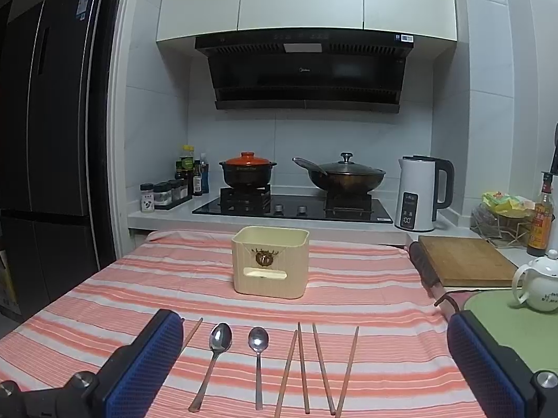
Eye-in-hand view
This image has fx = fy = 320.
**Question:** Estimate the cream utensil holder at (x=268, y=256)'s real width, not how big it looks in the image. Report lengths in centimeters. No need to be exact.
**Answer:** That'd be about 17 centimetres.

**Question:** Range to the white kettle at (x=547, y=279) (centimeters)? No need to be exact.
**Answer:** Close to 45 centimetres.

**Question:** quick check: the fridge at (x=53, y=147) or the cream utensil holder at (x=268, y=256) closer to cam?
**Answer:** Pretty sure it's the cream utensil holder.

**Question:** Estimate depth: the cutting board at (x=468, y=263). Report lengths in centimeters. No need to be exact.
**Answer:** The camera is 70 centimetres from the cutting board at (x=468, y=263).

